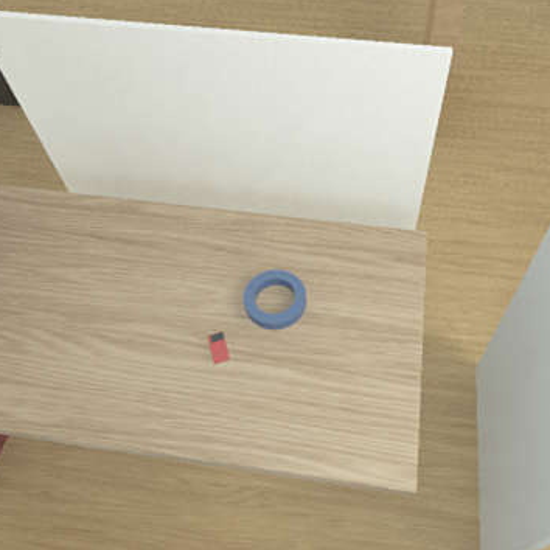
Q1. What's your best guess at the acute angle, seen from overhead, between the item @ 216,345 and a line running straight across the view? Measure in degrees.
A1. 74°

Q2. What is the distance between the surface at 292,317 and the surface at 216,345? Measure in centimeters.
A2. 14 centimeters

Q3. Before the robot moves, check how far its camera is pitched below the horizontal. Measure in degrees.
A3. 56°

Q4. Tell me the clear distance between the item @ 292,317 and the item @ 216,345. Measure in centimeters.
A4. 5 centimeters

